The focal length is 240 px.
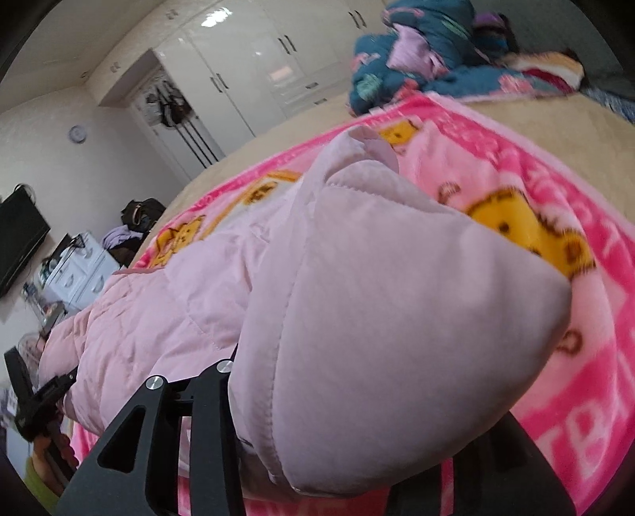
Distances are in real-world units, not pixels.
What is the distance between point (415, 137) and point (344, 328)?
1.473 feet

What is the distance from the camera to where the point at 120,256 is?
54.87 inches

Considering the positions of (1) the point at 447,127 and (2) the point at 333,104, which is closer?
(1) the point at 447,127

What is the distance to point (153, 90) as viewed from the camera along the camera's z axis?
2120 mm

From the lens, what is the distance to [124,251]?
1.412m

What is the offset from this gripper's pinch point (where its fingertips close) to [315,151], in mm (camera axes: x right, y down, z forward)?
(-2, -313, 445)

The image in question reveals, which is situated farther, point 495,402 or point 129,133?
point 129,133

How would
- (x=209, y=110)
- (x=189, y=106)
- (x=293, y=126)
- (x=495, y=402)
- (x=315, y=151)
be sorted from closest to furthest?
(x=495, y=402) < (x=315, y=151) < (x=293, y=126) < (x=209, y=110) < (x=189, y=106)

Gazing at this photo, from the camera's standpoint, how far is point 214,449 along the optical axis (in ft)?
0.138

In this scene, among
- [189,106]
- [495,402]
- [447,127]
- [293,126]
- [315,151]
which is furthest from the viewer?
[189,106]

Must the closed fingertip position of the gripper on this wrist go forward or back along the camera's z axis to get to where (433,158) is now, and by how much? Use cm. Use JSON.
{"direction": "forward", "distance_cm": 18.7}

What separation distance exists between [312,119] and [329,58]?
159.7cm

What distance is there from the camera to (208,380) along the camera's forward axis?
69 mm

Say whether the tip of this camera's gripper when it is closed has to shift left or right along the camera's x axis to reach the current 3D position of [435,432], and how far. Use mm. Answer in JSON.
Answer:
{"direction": "right", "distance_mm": 25}

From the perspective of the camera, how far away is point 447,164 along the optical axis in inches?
11.45

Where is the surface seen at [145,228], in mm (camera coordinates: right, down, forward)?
(-1533, -287, 1789)

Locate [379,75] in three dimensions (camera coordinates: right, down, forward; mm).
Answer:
(215, -625, 626)

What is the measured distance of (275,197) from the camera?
0.496 metres

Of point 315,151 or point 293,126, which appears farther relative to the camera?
point 293,126

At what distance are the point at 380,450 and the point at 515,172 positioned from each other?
1.078ft

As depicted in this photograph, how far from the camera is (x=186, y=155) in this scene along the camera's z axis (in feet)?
9.473

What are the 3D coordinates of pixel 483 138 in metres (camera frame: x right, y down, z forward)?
(0.282, -0.206, 0.300)

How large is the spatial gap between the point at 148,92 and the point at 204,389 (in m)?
3.840

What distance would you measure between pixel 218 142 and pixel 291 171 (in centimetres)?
232.3

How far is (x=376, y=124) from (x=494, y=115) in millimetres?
312

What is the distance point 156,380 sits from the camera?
2.60 inches

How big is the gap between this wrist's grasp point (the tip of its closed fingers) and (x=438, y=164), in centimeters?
30.1
